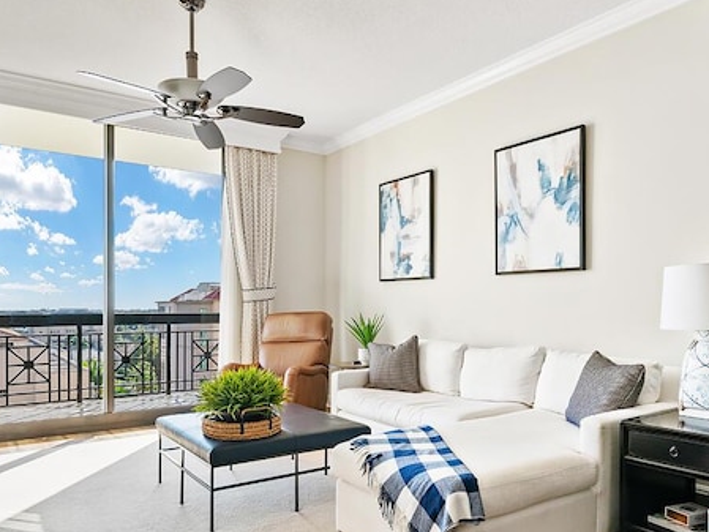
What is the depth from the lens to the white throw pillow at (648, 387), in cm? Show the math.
Edges: (619, 364), (663, 364)
Actual size across the line of sight ≈ 23.4 cm
Size in pixels = 663 − 619 = 44 px
Focal length ≈ 600 px
Depth = focal length × actual size / size in pixels = 600 × 23.4 / 44 = 319.1 cm
